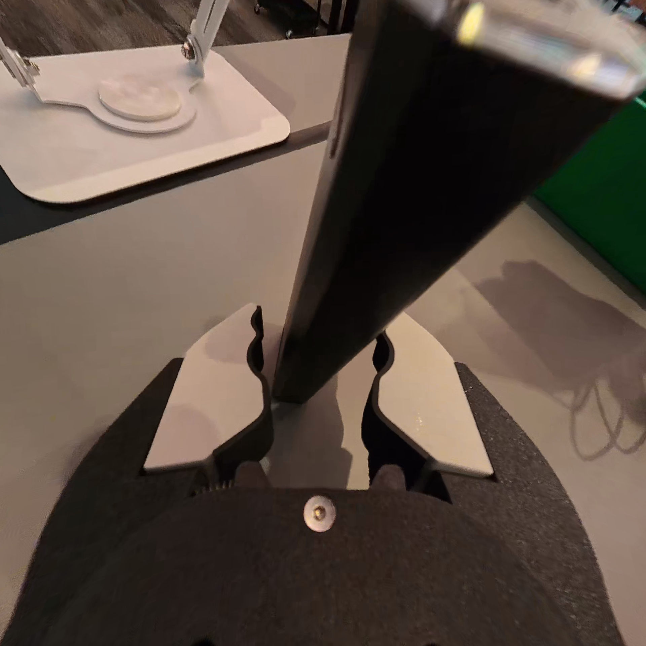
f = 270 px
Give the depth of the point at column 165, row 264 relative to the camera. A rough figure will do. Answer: I'd say 19 centimeters.
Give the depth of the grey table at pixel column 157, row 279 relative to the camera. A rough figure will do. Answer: I'd say 18 centimeters.
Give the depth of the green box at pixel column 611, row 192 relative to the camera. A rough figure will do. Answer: I'd say 27 centimeters.
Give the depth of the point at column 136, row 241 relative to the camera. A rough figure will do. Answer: I'd say 19 centimeters.
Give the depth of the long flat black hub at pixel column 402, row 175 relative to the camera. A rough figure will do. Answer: I'd say 4 centimeters.
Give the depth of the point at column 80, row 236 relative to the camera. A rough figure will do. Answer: I'd say 18 centimeters.
